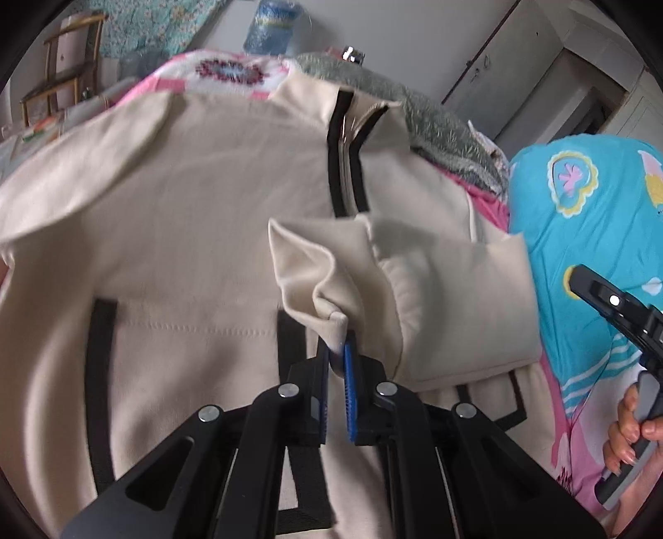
<question>How far away from the viewer does the spot at pixel [281, 401] sit in cm? Round it.</question>
<answer>Roughly 7cm from the viewpoint.</answer>
<question>The spot at pixel [410, 81] is how far from the camera in cm? Round it.</question>
<answer>Approximately 138cm.</answer>
<question>Give the depth of the spot at pixel [202, 140] relative to the camera. [cm] Round it.</question>
<answer>17cm, roughly.</answer>
<question>Which of the spot at pixel [309, 413] or the spot at pixel [232, 263] is the shorter distance from the camera?</question>
<answer>Should be the spot at pixel [309, 413].</answer>
<question>Give the 3D distance separating the spot at pixel [370, 235] and the spot at pixel [410, 81]. [cm] Round it.</question>
<answer>192cm or so.</answer>
<question>Which is nearer to us in this shot, the spot at pixel [370, 235] or the spot at pixel [377, 142]?</question>
<answer>The spot at pixel [370, 235] is the nearer one.</answer>
